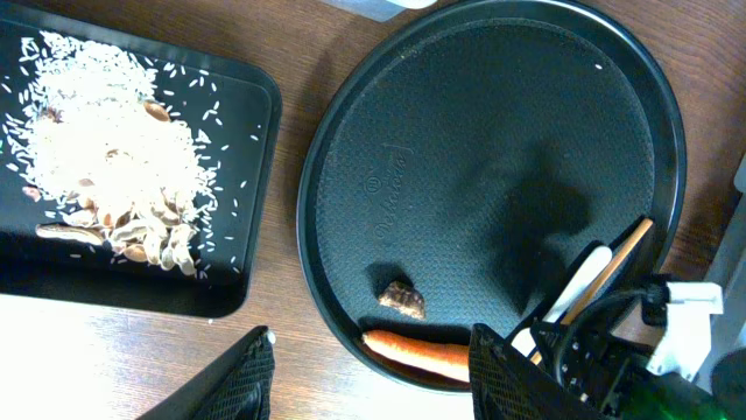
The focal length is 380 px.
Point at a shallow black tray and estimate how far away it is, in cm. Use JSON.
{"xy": [495, 153], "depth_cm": 33.2}
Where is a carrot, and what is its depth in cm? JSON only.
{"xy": [441, 359], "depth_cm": 34.8}
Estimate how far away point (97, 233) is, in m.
0.286
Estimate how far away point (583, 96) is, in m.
0.332
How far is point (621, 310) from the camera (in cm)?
38.0
